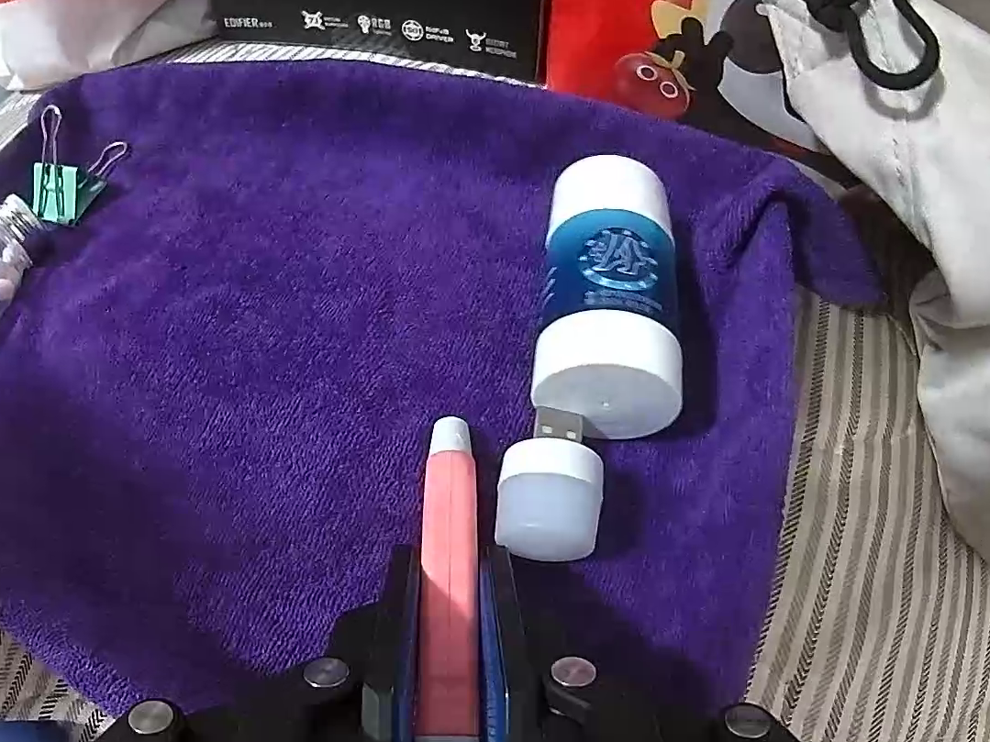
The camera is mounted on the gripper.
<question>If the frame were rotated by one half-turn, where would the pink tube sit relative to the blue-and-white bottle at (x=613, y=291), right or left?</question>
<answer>right</answer>
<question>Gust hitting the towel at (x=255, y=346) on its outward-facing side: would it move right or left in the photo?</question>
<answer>right</answer>
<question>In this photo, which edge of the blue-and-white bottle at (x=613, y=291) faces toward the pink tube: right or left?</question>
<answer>left</answer>
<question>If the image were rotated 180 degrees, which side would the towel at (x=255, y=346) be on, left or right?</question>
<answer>right</answer>
